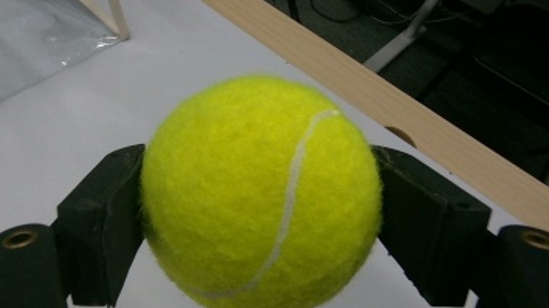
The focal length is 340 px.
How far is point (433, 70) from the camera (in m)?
1.41
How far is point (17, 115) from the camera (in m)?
0.30
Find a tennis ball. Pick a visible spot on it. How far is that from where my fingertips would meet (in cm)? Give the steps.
Where the fingertips would meet: at (254, 166), depth ~ 11.2 cm
Tennis ball: at (261, 181), depth ~ 6.9 cm
Ahead = object depth - fingertip depth = 6.9 - 11.2 = -4.3 cm
Right of the fingertips ~ -0.2 cm
Down from the fingertips ~ 0.1 cm
Straight-line distance = sqrt(ahead**2 + right**2 + down**2) = sqrt((-4.3)**2 + (-0.2)**2 + 0.1**2) = 4.3 cm
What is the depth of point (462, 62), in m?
0.89
